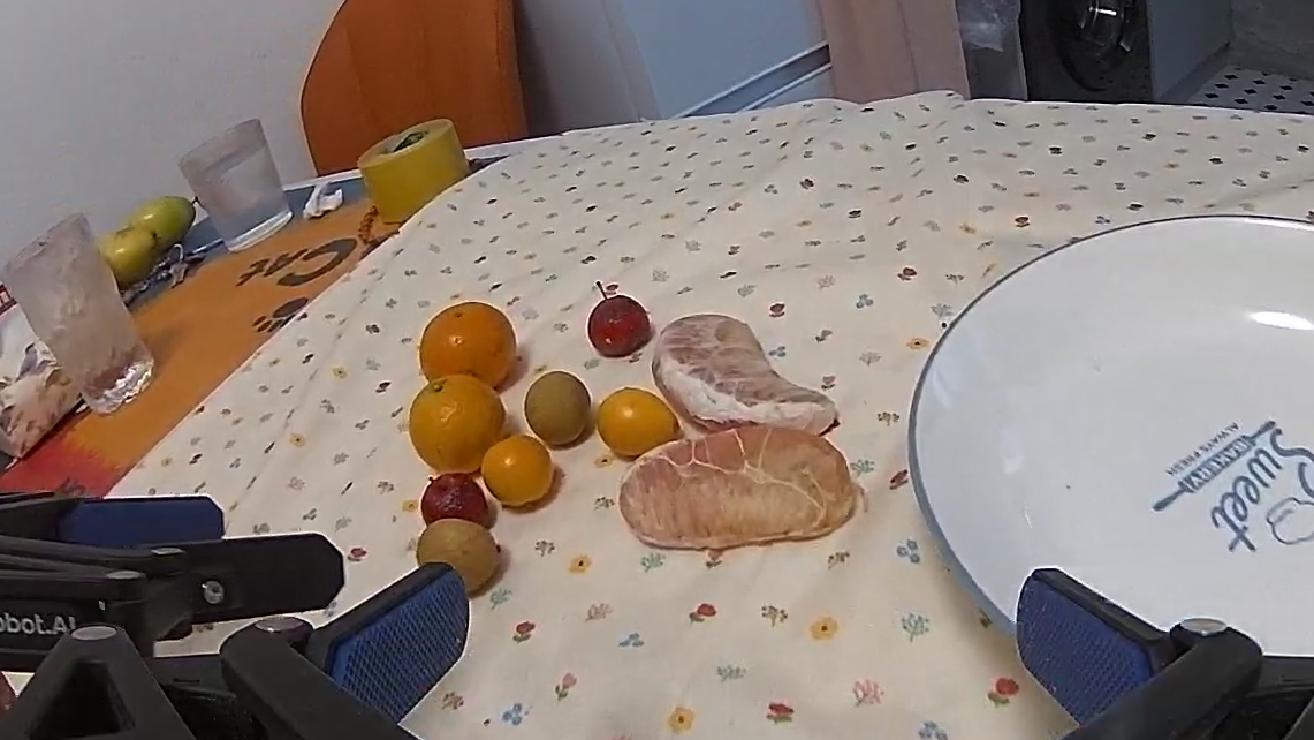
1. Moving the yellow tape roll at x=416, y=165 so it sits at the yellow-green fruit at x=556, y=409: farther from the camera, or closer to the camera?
closer
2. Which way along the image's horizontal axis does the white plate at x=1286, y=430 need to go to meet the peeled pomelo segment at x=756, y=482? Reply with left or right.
left
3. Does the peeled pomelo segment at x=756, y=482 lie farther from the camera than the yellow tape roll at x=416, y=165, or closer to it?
closer
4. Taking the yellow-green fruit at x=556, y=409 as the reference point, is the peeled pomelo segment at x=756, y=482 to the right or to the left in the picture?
right
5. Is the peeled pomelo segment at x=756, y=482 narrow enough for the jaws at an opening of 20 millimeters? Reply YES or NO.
NO
